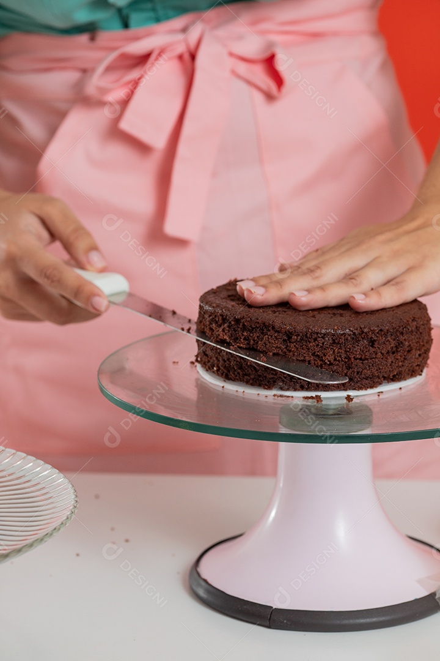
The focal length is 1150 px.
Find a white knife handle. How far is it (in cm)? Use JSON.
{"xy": [106, 281], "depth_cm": 81.6}
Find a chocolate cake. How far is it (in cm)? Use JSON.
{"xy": [313, 341], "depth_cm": 71.7}
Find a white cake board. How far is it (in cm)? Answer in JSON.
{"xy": [304, 394], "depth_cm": 70.8}
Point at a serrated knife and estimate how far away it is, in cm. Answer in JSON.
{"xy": [189, 328], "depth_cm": 78.9}
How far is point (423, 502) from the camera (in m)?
0.869
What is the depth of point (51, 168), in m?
0.953
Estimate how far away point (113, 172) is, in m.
0.972
